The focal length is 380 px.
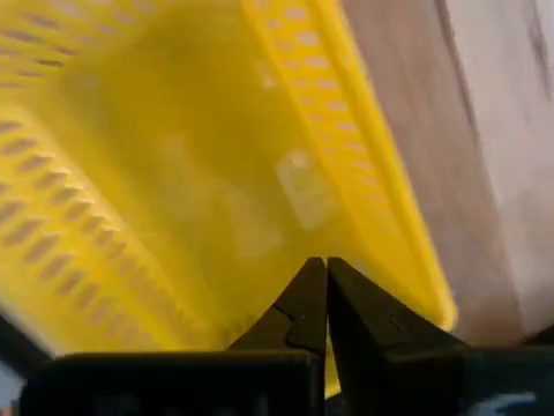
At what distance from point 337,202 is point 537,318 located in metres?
0.15

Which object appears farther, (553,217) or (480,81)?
(553,217)

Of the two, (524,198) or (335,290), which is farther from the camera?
(524,198)

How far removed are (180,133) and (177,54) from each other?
0.03 meters

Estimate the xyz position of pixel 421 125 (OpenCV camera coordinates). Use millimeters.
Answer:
(64, -37, 163)

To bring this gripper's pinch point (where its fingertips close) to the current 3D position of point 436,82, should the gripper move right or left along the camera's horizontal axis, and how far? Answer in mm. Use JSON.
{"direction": "right", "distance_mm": 52}

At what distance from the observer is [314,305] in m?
0.07

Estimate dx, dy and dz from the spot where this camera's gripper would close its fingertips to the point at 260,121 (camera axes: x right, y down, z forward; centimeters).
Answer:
(-2.3, -5.5, 4.8)

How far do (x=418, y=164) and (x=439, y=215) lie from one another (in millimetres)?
30

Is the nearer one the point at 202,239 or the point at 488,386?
the point at 488,386

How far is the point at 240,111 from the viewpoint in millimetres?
154

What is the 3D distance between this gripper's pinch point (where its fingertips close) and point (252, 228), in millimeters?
73

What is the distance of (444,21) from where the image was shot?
147 mm

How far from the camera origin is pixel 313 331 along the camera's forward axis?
64 mm

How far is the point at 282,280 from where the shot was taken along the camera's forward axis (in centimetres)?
18.7

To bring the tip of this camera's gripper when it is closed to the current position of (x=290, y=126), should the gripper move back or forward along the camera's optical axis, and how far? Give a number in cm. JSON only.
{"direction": "forward", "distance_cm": 4.9}

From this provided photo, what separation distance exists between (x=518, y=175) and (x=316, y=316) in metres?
0.16

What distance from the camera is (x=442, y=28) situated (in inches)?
5.83

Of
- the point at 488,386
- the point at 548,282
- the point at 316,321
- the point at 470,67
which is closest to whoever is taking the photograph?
the point at 488,386

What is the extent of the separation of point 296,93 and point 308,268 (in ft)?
0.27

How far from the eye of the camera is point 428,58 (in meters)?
0.15

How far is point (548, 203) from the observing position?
18.6 cm

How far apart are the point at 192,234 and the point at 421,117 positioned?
0.12 m

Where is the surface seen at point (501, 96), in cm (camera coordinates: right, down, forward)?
(10.0, -5.0, 16.1)

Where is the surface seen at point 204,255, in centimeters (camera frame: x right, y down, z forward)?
(-3.3, 2.3, 17.8)

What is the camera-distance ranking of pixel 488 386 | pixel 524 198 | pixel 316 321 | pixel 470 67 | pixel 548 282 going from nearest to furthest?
pixel 488 386 < pixel 316 321 < pixel 470 67 < pixel 524 198 < pixel 548 282

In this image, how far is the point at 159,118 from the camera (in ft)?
0.50
